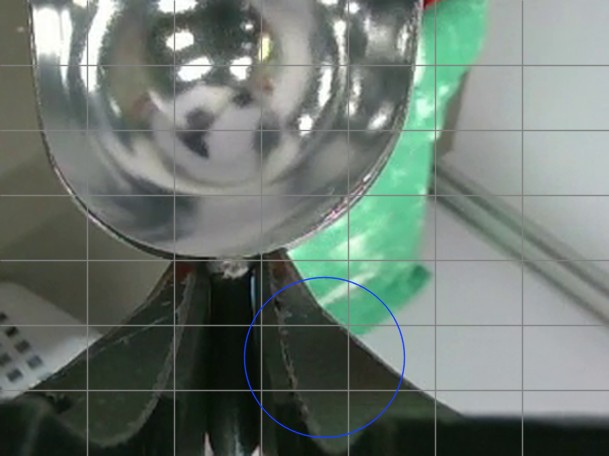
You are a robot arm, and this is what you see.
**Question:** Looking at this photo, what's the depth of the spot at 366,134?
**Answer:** 5 inches

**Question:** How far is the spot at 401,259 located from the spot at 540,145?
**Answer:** 6 inches

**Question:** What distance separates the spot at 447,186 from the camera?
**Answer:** 30 inches

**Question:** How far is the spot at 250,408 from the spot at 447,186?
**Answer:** 26 inches

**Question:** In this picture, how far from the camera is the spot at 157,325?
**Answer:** 4 inches

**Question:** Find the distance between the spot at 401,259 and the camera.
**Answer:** 27 inches

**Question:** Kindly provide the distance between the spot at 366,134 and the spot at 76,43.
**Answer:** 2 inches

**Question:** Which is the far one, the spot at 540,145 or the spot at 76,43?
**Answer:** The spot at 540,145

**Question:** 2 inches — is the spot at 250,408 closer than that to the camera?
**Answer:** No

